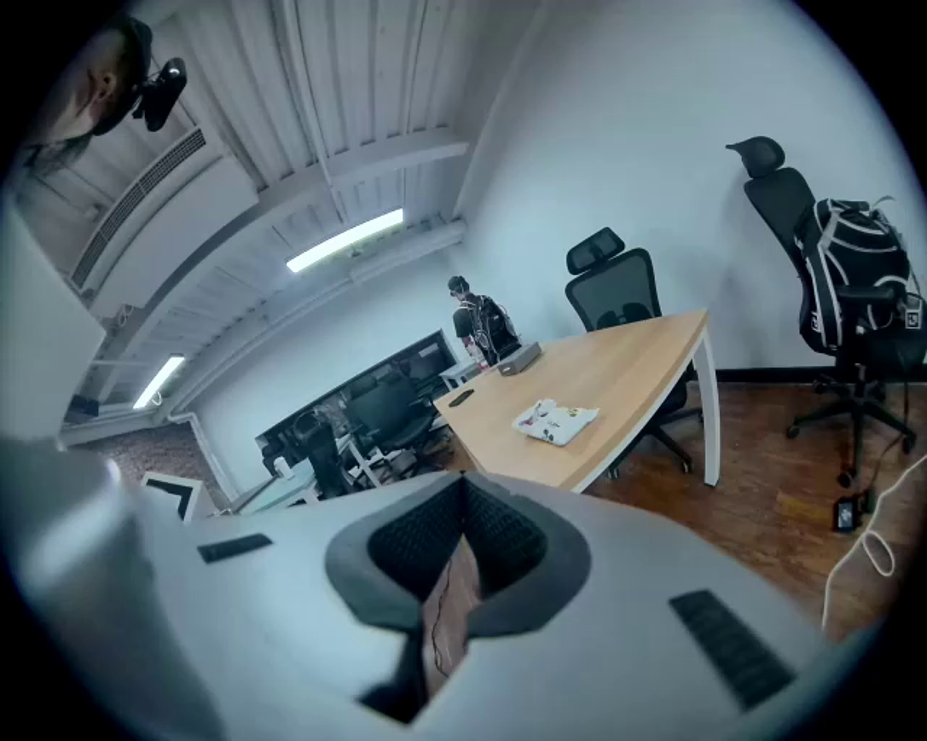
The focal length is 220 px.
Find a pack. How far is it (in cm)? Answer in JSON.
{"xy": [554, 421], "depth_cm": 39.7}
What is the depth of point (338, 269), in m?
2.57
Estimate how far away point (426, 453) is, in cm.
260.4
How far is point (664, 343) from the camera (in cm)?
46.3
